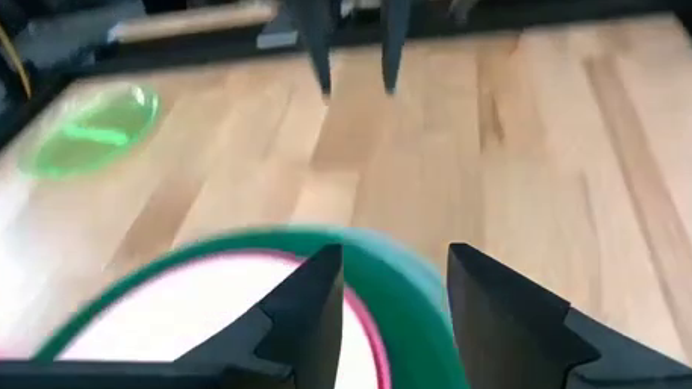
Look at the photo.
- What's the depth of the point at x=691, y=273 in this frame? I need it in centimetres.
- Approx. 27.5cm
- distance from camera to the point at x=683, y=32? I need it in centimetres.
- Approx. 44.2cm
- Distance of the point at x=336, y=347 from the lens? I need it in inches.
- Approx. 3.6in
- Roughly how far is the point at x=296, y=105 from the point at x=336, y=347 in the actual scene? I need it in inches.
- Approx. 16.7in
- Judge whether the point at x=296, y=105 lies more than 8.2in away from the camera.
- Yes
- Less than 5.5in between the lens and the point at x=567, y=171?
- No
